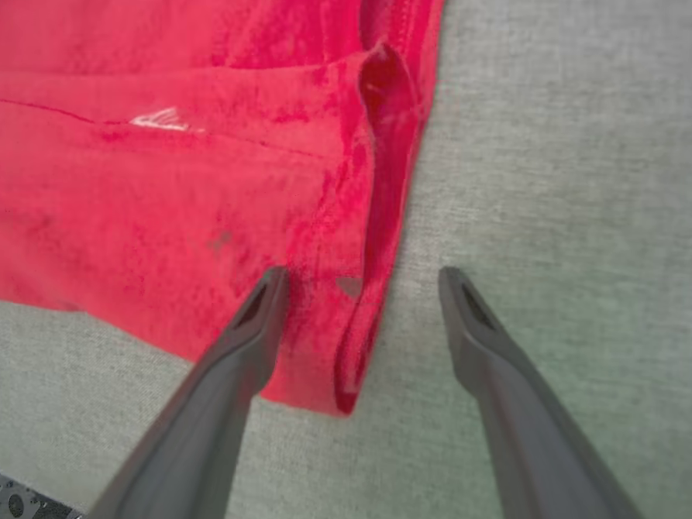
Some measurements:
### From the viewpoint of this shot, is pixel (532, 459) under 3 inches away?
Yes.

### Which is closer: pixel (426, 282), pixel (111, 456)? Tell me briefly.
From the camera's viewpoint, the closer of pixel (426, 282) and pixel (111, 456) is pixel (426, 282).

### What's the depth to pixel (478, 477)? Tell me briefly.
The camera is separated from pixel (478, 477) by 4.2 inches.

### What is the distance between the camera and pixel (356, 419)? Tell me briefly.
From the lens, pixel (356, 419) is about 4.6 inches away.

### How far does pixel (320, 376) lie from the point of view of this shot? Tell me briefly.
Pixel (320, 376) appears at a camera distance of 4.5 inches.

